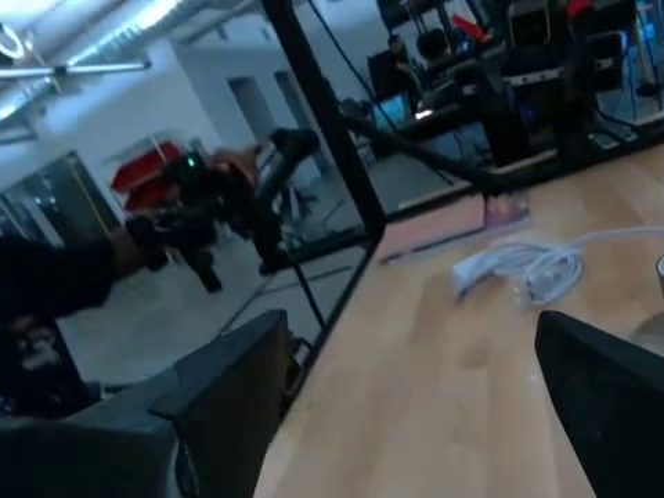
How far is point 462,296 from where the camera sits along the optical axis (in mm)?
491

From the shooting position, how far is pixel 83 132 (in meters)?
4.532

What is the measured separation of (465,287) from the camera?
0.493m

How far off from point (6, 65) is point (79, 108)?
0.669 m

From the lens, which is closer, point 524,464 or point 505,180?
point 524,464

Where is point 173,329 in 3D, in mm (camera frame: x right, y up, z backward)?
(-946, -488, -2805)

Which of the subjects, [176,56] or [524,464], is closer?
[524,464]

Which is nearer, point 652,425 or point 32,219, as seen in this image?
point 652,425

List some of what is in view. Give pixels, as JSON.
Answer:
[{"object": "cord", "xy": [523, 263]}]

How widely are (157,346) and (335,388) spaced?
247.2 centimetres

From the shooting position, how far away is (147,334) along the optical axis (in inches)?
115.72

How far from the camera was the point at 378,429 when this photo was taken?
1.193 feet

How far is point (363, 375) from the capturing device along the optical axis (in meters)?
0.445

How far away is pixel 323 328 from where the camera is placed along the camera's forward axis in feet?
1.896

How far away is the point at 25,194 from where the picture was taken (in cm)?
458.8

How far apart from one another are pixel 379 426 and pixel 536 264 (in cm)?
24.0

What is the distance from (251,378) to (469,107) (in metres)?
0.563

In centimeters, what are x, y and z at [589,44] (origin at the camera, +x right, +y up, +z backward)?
(29.3, 23.2, -49.0)
